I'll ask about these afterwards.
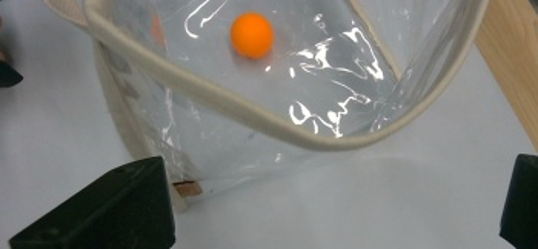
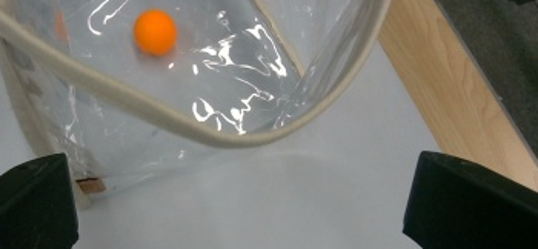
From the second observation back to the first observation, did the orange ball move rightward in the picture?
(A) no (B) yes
B
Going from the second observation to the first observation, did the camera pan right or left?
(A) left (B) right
A
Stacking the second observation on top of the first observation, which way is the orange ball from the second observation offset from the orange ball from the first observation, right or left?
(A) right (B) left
B
